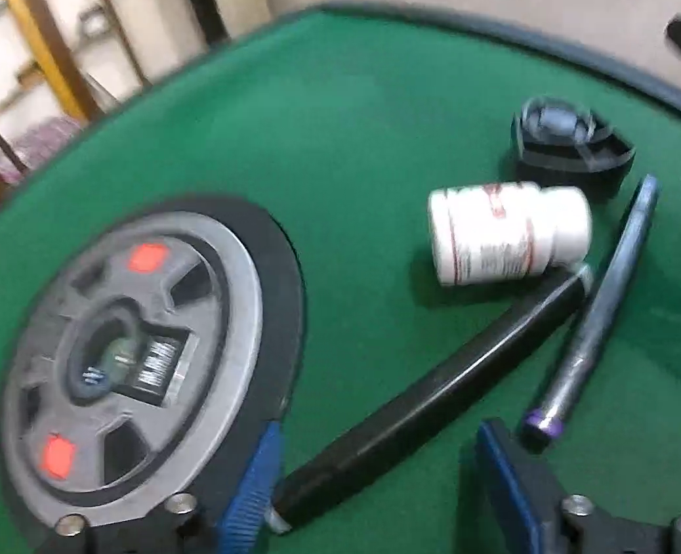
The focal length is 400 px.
The photo places the point at x=296, y=33 at a depth of 0.45 m.
Between the pen located at x=601, y=312 and the point at x=46, y=276, the object deeper in the scene is the point at x=46, y=276.
Between the point at x=451, y=275 and the black tube located at x=424, y=398, the one more in the foreground is the black tube located at x=424, y=398.
Along the camera's viewing axis, the point at x=229, y=174 is 0.26 m out.
Depth-wise, of the point at x=241, y=73 and the point at x=111, y=264, the nearer is the point at x=111, y=264.
The depth of the point at x=349, y=71 is 0.33 m.
